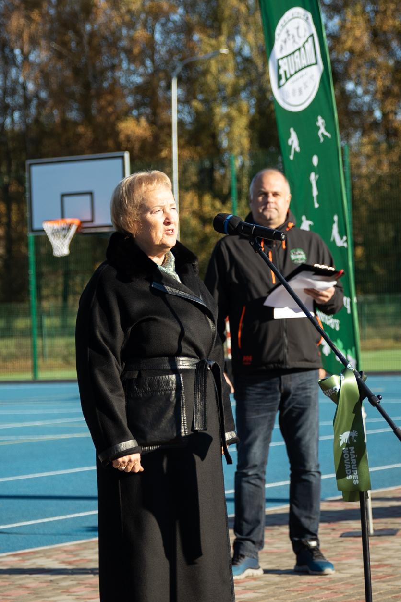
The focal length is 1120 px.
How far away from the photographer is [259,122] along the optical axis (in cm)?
4002

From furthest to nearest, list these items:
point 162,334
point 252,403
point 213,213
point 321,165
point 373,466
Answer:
point 213,213
point 373,466
point 321,165
point 252,403
point 162,334

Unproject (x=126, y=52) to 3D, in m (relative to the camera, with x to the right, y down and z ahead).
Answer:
(-2.78, -9.27, 41.36)

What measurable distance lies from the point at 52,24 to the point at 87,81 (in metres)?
2.59

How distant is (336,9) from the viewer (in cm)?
4073

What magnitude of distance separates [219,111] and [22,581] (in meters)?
33.7

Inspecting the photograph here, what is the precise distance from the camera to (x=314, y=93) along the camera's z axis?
24.8 feet

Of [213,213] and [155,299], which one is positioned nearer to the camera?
[155,299]

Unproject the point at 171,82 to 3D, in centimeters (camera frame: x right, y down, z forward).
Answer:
(-108, -805, 4086)

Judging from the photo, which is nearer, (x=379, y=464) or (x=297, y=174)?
(x=297, y=174)

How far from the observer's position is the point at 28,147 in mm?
44010

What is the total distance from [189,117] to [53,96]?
5.44 meters

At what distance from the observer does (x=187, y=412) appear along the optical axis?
165 inches

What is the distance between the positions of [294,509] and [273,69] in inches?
121

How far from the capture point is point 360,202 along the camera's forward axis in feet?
99.1

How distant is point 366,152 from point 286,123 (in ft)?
75.4

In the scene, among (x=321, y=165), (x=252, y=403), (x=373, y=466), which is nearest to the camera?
(x=252, y=403)

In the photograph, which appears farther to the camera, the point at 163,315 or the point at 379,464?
the point at 379,464

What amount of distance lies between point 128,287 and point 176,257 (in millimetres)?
336

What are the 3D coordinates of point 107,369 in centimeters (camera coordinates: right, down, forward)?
(-34, 25, 407)

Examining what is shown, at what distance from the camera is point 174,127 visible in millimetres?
28049

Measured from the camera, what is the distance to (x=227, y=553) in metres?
4.26

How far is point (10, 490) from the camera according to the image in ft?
34.8
